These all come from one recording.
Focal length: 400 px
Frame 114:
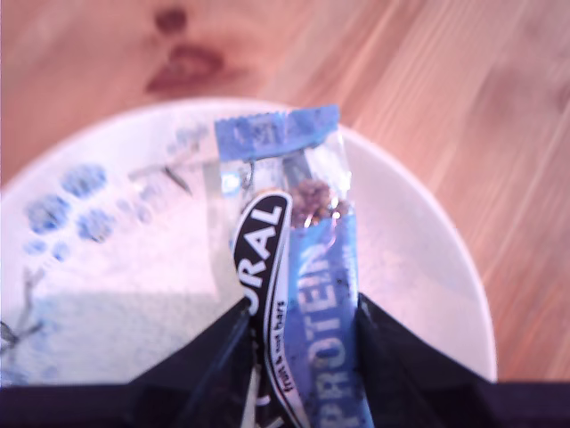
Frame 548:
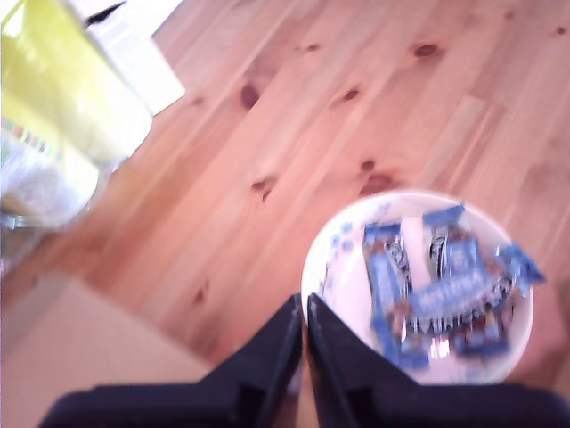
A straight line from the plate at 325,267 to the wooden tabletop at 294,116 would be 8 inches long.
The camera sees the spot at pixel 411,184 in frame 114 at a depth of 6 inches.
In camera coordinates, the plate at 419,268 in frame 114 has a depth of 7 inches.
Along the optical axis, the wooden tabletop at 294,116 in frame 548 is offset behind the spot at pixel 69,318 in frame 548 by 9 inches.
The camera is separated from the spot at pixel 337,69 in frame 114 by 8 inches.
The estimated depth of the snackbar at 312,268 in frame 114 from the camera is 5 inches.
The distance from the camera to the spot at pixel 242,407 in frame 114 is 4 inches.
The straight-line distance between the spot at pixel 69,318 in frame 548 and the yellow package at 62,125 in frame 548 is 11 inches.
